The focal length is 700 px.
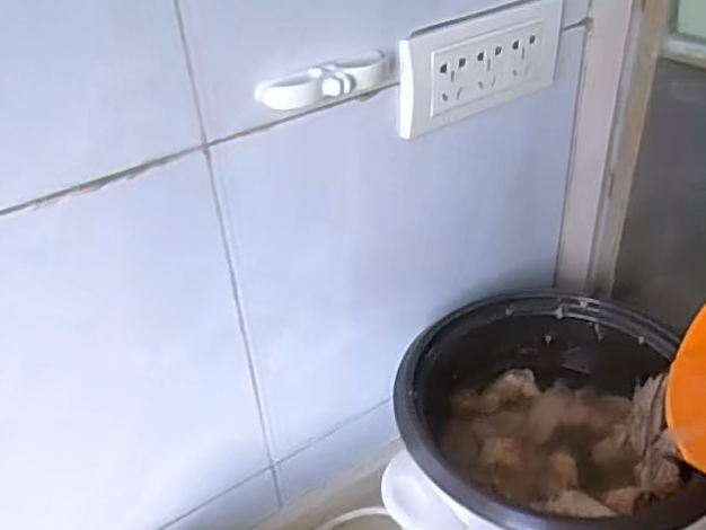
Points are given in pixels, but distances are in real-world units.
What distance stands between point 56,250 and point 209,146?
0.354 ft

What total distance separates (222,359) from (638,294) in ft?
1.55

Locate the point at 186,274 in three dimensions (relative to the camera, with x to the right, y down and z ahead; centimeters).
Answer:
(-11.0, 0.6, 46.3)

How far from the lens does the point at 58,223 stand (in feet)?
1.30

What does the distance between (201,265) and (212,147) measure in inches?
3.24

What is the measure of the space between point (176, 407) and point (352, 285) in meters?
0.16

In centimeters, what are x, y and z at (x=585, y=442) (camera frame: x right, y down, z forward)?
(19.1, 14.6, 57.4)

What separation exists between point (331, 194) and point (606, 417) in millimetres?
307

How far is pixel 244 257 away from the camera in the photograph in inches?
19.04

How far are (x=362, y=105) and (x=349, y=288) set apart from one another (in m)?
0.15

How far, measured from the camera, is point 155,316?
0.47 m

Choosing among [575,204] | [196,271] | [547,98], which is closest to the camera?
[196,271]

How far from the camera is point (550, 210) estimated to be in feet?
2.17

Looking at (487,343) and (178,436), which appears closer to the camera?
(178,436)

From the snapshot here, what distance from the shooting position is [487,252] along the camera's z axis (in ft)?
2.08

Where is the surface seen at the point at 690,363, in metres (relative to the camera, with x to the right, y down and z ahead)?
(0.215, 0.063, 0.445)

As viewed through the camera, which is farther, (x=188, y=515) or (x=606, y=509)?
(x=188, y=515)

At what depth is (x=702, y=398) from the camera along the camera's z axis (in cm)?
42.2

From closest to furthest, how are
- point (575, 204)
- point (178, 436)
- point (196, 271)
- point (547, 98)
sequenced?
point (196, 271)
point (178, 436)
point (547, 98)
point (575, 204)

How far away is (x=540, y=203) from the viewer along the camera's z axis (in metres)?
0.65

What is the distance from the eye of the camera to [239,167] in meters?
0.45

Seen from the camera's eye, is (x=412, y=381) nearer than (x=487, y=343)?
Yes

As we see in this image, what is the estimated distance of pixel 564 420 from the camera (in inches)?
23.29
